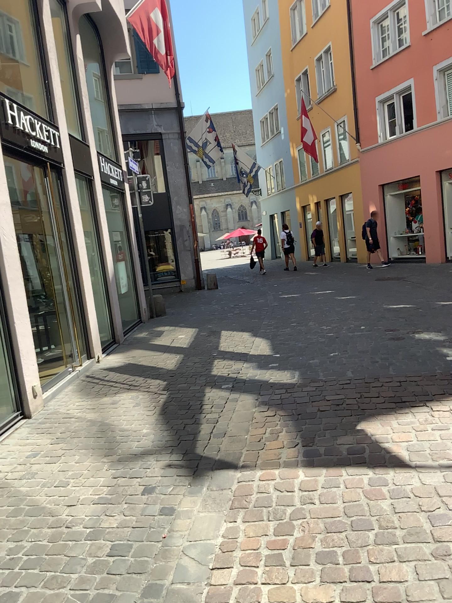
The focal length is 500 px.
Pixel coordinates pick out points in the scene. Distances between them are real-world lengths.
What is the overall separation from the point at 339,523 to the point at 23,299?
3.19 meters

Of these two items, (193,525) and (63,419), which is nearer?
(193,525)

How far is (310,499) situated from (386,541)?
47cm

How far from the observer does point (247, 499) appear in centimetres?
255

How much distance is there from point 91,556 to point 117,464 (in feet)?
3.04

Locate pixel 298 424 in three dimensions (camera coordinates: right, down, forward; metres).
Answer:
(0.49, 0.84, 3.40)

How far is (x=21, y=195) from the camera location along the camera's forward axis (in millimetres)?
4812

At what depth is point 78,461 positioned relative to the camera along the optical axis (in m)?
3.20

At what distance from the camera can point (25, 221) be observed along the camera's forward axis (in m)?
4.84

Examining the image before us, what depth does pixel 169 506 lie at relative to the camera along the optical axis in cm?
257

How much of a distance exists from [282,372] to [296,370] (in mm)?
135

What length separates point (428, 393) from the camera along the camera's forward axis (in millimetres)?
3609

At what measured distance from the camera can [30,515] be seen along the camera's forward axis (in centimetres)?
258

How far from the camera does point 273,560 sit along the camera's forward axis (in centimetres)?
205

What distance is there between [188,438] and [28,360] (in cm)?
170

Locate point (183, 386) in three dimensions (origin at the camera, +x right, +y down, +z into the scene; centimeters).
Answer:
(-40, 80, 465)

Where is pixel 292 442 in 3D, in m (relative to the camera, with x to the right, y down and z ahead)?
(0.40, 0.89, 3.12)

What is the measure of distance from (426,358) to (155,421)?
2.42 metres

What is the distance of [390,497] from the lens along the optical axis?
236 cm
